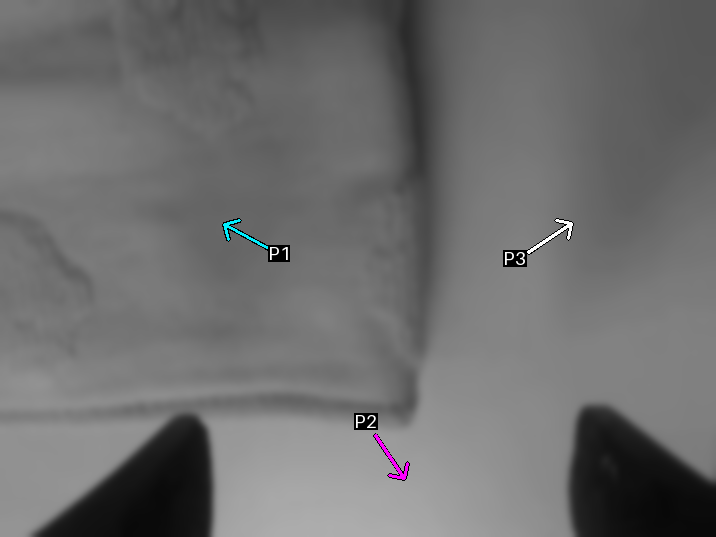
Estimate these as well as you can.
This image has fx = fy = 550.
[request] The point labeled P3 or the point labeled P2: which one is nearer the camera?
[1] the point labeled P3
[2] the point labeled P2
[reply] 1
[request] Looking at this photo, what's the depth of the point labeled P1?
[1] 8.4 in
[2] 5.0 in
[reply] 2
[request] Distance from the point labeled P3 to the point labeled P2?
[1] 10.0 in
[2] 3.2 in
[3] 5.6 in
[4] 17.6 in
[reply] 2
